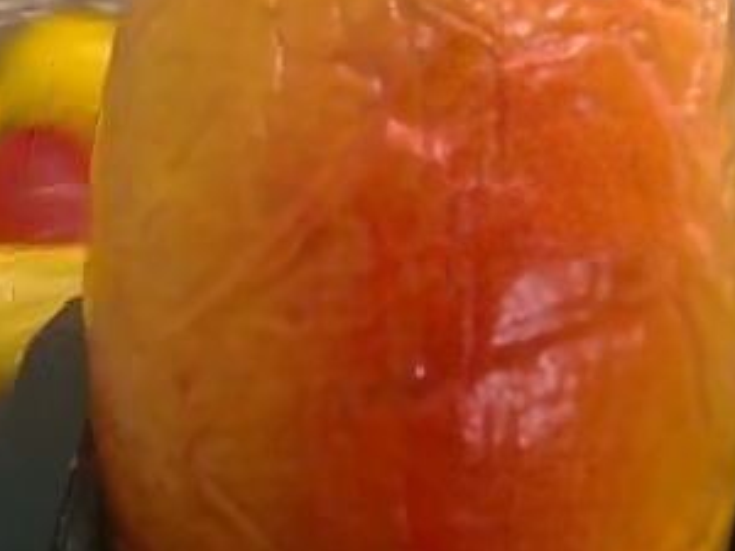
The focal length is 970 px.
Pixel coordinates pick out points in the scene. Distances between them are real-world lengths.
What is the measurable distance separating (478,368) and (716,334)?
0.63 inches

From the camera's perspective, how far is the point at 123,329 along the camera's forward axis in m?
0.060

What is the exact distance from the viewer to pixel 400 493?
0.054 metres

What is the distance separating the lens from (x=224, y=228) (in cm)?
5.6

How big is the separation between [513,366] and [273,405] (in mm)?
14

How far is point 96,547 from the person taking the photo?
0.206 feet

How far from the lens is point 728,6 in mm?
63

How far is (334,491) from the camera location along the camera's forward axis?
55 millimetres

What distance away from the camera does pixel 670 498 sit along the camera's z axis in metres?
0.059

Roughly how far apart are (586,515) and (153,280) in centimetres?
2.9

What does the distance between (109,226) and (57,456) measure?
0.016 meters

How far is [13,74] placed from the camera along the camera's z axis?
0.871 feet

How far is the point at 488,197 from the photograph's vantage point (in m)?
0.054

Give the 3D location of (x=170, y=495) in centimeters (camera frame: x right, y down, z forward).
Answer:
(-1.2, 1.3, 5.9)

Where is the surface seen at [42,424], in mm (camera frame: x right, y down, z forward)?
(-22, 10, 65)

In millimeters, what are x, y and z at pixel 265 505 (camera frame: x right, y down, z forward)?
(-6, 13, 56)
